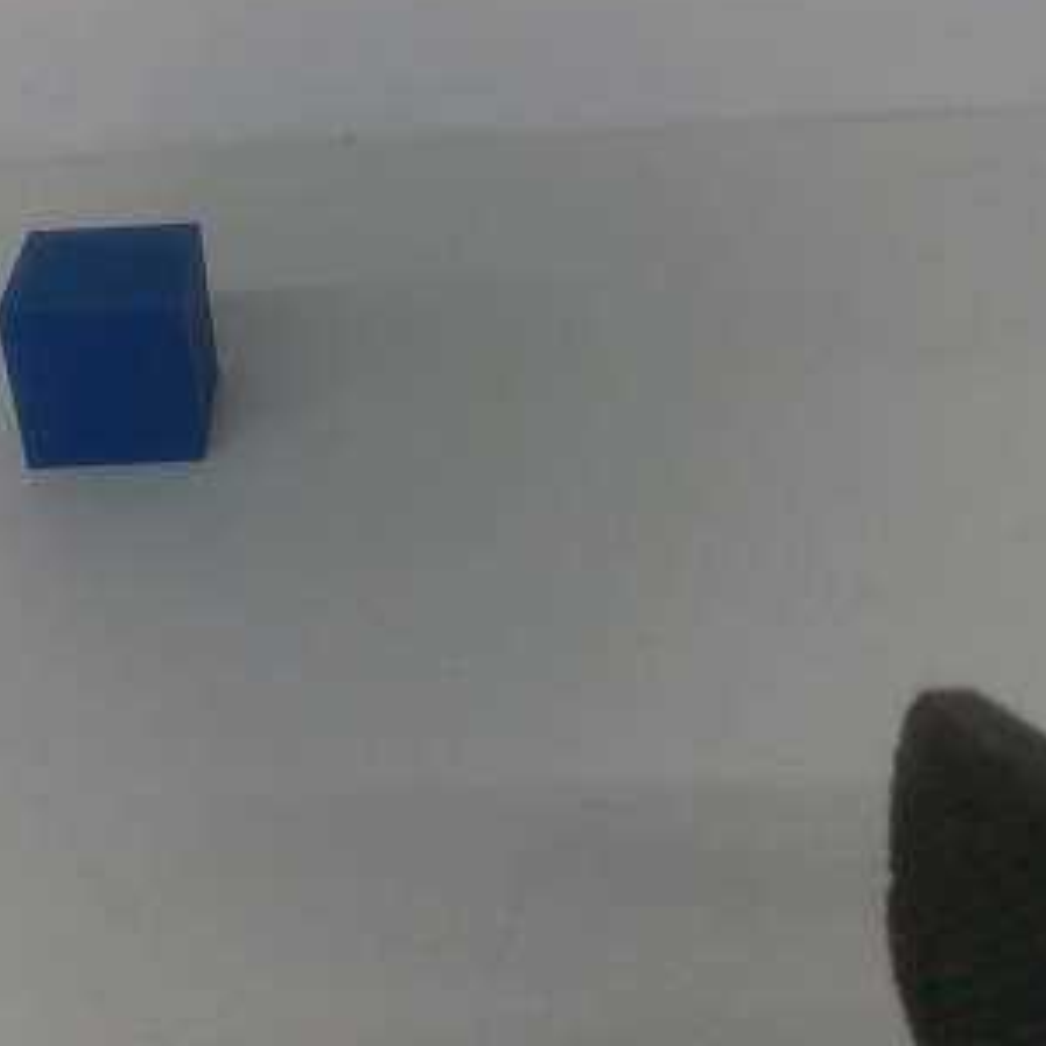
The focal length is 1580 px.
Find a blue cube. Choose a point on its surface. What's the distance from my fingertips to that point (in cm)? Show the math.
Where the fingertips would meet: pixel (408, 830), depth: about 11.9 cm
Blue cube: pixel (103, 306), depth: about 40.6 cm
Ahead = object depth - fingertip depth = 40.6 - 11.9 = 28.7 cm
Right of the fingertips: about -6.9 cm
Down from the fingertips: about -6.0 cm
Distance = sqrt(ahead^2 + right^2 + down^2) = sqrt(28.7^2 + (-6.9)^2 + (-6.0)^2) = 30.1 cm
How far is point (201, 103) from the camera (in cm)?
61.2
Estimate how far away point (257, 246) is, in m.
0.550
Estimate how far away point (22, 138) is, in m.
0.621
